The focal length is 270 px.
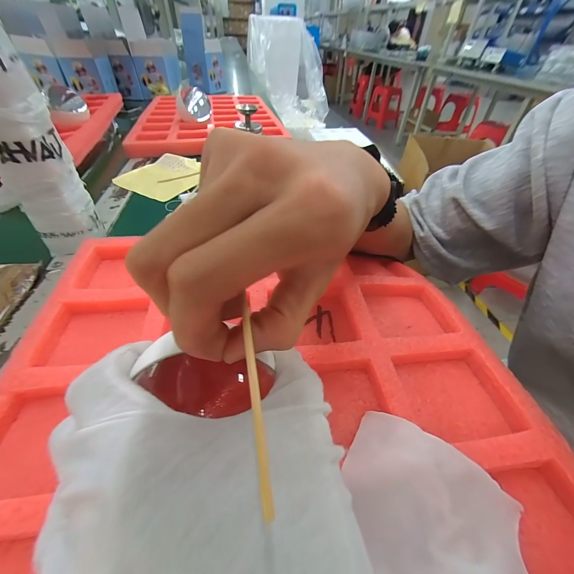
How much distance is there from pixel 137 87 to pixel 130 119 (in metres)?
0.224

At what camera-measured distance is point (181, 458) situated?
81 mm

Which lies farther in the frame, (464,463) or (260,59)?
(260,59)

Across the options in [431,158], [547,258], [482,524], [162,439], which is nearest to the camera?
[162,439]

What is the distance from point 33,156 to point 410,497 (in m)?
0.366

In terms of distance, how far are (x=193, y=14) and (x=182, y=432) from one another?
1.253m

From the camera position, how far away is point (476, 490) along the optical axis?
0.432ft

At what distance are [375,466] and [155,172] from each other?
522 mm

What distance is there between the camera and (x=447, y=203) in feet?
0.908

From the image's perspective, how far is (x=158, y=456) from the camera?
0.264 feet

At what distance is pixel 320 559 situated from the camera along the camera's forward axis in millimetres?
72

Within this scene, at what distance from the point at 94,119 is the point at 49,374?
66.3 cm

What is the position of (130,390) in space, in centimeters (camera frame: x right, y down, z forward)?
(-5.8, 3.9, 10.0)

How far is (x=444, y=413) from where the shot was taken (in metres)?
0.173

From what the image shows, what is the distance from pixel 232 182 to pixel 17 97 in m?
0.259

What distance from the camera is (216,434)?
0.302 feet

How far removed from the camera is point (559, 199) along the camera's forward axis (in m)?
0.216

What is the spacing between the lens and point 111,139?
2.032 ft

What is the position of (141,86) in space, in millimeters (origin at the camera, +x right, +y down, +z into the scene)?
(-505, -694, 932)

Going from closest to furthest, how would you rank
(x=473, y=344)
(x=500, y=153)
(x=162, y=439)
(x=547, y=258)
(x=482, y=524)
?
(x=162, y=439) < (x=482, y=524) < (x=473, y=344) < (x=547, y=258) < (x=500, y=153)

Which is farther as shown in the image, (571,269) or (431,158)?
(431,158)

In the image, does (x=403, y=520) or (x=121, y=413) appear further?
(x=403, y=520)

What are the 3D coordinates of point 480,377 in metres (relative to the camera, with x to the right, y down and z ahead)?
(0.135, 0.064, 0.188)
